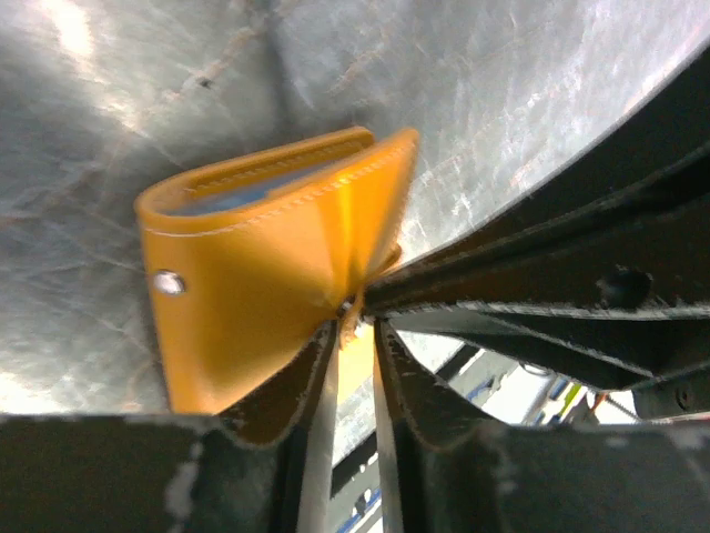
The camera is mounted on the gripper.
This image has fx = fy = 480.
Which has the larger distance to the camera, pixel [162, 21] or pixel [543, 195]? Pixel [543, 195].
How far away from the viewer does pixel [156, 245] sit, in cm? 10 cm.
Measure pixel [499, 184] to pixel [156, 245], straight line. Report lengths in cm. 17 cm.
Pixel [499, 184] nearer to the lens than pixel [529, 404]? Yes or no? Yes.
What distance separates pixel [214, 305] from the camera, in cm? 11 cm.
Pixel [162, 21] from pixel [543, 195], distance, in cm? 9 cm.
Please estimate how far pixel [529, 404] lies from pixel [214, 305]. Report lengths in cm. 64 cm.
